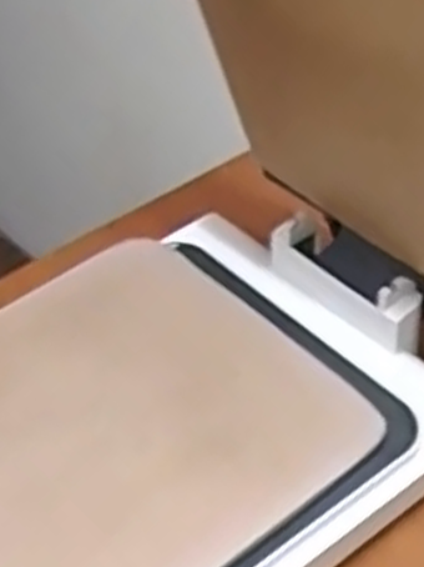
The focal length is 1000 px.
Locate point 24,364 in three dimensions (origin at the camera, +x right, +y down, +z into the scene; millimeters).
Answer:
(-183, 79, 972)

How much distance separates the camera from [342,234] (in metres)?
1.127

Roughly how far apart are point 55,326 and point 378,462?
0.357 m

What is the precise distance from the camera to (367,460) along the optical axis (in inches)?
34.88

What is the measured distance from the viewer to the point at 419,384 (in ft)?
3.199

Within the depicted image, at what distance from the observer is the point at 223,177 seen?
4.344ft

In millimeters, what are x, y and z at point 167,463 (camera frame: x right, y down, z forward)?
(-41, 165, 902)

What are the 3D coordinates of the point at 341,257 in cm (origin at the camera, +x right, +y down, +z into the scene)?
(14.2, -2.7, 110.7)

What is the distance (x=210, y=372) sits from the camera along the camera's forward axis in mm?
992

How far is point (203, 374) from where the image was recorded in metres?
0.989

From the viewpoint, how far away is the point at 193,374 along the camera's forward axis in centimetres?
99.2

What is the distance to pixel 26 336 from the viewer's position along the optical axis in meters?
1.006

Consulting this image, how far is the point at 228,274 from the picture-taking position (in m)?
1.125
